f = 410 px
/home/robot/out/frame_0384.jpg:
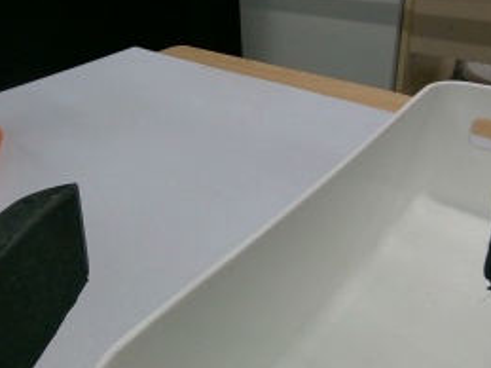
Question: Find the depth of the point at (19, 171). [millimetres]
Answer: 406 millimeters from the camera.

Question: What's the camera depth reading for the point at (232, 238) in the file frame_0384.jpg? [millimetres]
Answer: 301 millimeters or so.

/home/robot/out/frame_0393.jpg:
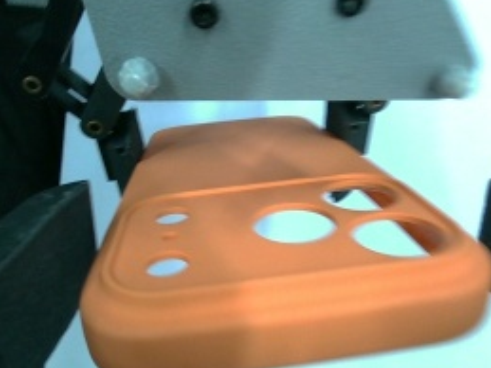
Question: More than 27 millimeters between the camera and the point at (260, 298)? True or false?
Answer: true

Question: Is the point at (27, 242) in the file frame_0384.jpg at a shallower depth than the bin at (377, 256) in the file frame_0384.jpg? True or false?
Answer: true

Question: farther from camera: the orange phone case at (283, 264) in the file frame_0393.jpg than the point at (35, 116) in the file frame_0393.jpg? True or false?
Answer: false

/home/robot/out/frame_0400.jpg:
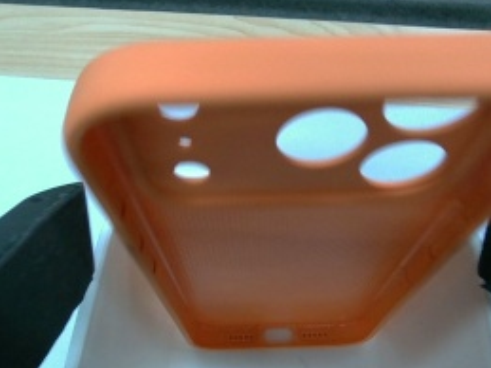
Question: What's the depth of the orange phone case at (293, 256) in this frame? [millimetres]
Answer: About 112 millimeters.

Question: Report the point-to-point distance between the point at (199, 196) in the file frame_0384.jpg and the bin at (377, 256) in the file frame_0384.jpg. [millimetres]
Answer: Around 151 millimeters.

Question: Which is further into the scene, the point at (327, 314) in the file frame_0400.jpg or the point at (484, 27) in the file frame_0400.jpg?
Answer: My answer is the point at (484, 27) in the file frame_0400.jpg.

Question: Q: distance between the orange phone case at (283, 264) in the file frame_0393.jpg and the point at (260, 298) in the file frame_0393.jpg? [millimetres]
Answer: Estimated: 9 millimeters.

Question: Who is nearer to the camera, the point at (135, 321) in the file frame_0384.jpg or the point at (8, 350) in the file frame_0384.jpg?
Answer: That's the point at (8, 350) in the file frame_0384.jpg.

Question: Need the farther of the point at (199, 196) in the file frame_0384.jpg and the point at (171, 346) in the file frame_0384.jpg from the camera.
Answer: the point at (199, 196) in the file frame_0384.jpg

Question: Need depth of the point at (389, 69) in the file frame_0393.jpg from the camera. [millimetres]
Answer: The depth is 60 millimeters.

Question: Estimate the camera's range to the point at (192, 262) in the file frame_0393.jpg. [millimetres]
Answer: It's 76 millimeters away.

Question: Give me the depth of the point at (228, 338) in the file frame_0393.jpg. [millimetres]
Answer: I'd say 63 millimeters.

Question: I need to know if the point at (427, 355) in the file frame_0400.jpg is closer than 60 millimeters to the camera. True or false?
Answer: false

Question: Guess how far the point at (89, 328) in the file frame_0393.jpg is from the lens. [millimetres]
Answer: Approximately 65 millimeters.

